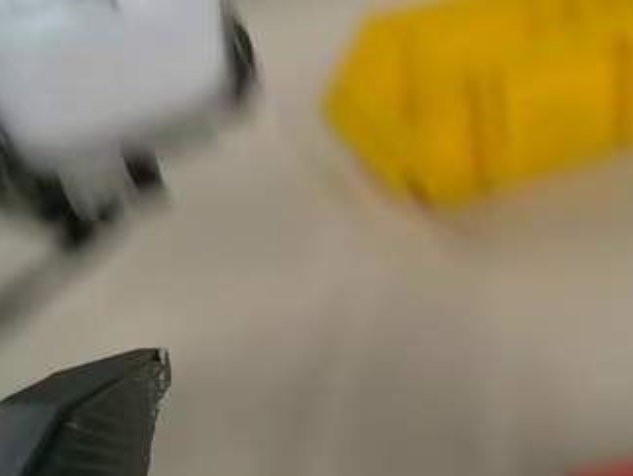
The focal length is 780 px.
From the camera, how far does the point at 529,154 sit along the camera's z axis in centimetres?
41.7

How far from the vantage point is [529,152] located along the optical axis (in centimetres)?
41.6

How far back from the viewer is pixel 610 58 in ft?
1.305

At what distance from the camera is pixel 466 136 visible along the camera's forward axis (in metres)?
0.396

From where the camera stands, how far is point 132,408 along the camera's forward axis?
0.297 feet

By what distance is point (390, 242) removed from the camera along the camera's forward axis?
0.412m
